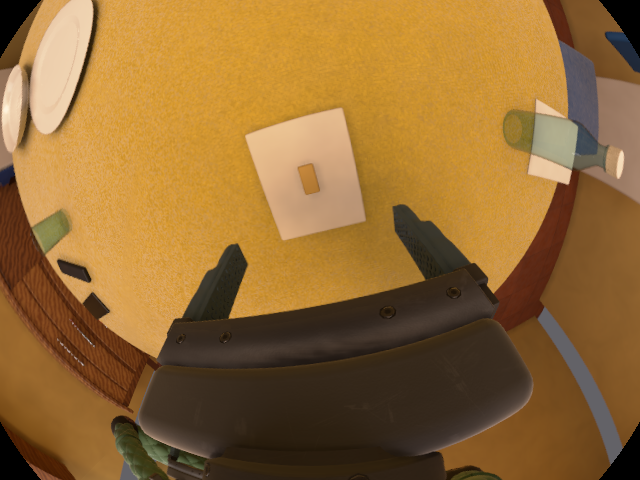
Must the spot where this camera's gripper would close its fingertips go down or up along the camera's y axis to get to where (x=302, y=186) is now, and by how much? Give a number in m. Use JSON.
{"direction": "up", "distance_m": 0.060}

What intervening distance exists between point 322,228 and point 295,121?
13.4cm

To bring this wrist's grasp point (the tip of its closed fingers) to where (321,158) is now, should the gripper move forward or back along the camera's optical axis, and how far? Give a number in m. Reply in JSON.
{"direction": "forward", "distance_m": 0.082}

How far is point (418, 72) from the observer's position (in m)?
0.185

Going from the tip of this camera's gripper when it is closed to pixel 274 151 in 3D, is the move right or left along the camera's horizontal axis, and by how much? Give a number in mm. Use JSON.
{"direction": "left", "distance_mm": 47}

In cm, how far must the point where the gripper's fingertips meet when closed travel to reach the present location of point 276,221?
13.2

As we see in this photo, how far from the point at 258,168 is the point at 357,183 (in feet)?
0.380

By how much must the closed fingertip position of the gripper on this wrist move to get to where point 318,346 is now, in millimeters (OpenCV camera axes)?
(3, 30, -99)

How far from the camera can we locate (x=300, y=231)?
281mm

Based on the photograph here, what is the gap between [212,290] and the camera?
0.357 ft

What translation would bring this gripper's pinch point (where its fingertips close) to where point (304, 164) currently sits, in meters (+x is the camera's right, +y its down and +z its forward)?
(-0.014, -0.082, 0.085)

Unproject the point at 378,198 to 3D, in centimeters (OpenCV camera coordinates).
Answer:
(7.3, -5.2, 26.6)

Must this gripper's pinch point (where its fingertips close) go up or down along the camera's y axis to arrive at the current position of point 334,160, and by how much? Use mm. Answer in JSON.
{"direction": "up", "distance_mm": 86}

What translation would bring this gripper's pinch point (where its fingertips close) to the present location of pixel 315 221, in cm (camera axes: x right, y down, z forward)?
(-0.3, -2.1, 12.1)

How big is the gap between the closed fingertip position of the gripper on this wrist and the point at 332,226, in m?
0.128

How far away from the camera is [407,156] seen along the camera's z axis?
0.239 metres

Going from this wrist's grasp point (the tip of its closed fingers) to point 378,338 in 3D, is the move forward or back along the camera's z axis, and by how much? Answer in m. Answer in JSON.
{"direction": "back", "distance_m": 0.102}

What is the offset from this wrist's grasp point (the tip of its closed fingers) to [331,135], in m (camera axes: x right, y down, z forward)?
(0.016, -0.111, 0.069)

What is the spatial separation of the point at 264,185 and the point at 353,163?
10.6cm

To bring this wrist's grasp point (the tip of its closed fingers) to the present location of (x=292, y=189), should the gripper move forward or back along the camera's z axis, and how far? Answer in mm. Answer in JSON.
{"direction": "forward", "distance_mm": 100}
